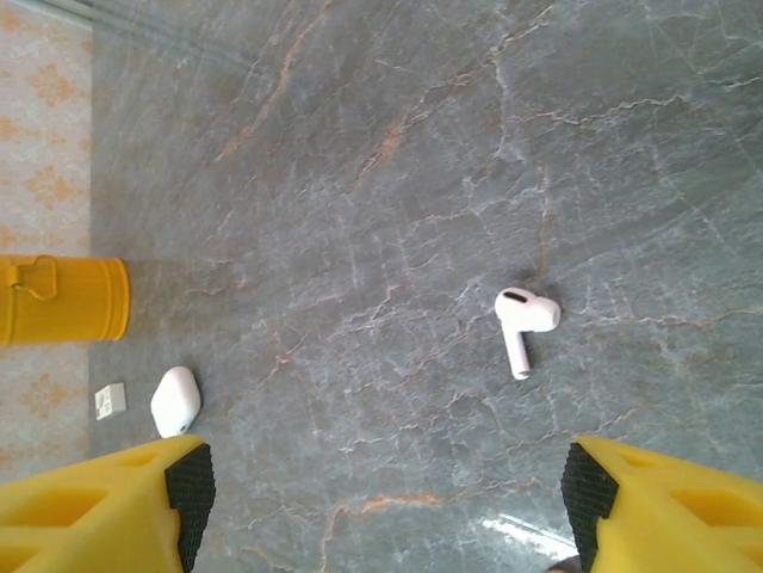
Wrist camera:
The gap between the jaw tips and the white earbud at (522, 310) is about 3.5 inches.
